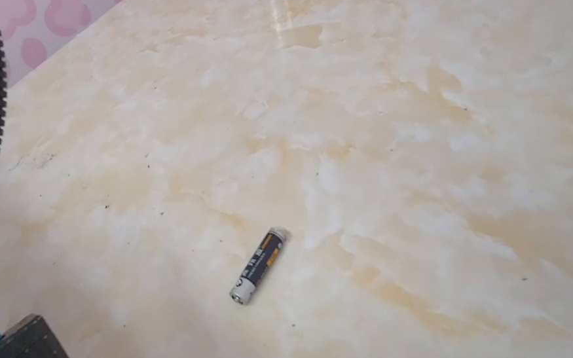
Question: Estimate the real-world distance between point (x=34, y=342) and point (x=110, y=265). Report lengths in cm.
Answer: 14.2

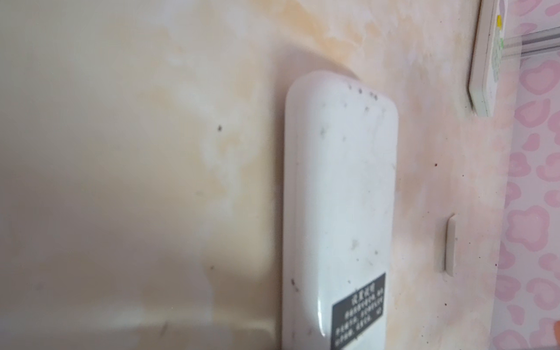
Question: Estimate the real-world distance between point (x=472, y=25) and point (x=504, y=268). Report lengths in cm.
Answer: 54.9

